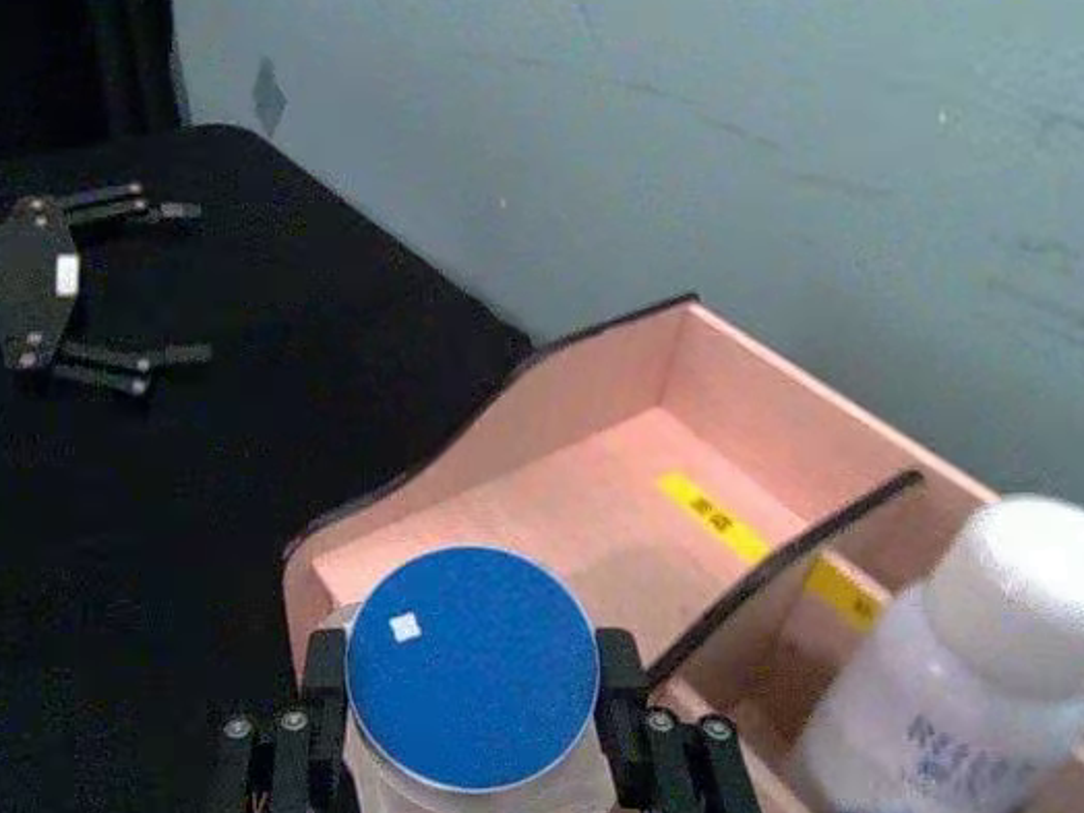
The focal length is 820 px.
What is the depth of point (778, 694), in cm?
28.0
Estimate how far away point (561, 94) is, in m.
0.455
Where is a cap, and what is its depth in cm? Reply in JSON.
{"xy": [1010, 598], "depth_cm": 15.6}
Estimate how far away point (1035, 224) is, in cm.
28.8
